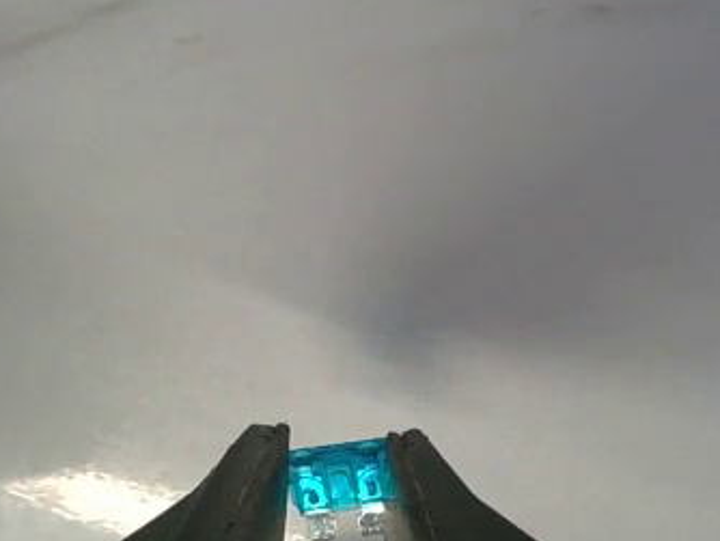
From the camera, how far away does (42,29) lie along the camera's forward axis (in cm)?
16.8

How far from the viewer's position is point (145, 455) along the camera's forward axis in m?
0.185

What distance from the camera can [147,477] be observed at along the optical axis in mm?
186

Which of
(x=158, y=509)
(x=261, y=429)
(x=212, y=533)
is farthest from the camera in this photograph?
(x=158, y=509)

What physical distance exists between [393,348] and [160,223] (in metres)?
0.054

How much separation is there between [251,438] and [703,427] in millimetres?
95

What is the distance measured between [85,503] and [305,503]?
7.1cm

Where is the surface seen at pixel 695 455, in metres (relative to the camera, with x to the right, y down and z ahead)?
(0.069, 0.038, 0.172)

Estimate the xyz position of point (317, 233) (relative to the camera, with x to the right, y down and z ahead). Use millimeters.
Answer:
(-8, -7, 171)

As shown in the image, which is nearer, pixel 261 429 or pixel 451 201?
pixel 261 429

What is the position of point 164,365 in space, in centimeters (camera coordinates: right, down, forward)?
(-4.2, 2.0, 18.0)

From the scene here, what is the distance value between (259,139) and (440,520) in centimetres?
9.5

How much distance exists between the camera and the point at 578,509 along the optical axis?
0.177m

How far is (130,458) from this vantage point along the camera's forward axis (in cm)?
18.5

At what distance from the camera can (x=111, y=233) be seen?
175 mm

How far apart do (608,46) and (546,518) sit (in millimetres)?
96

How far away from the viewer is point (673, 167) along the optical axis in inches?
6.35

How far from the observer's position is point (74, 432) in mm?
186

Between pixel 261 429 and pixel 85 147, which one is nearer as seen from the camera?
pixel 261 429

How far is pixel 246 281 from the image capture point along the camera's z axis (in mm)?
174

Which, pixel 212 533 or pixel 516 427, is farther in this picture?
pixel 516 427

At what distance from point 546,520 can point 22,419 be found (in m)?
0.118

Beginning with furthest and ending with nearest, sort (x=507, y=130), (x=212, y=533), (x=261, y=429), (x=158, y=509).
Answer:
(x=158, y=509) > (x=507, y=130) > (x=261, y=429) > (x=212, y=533)
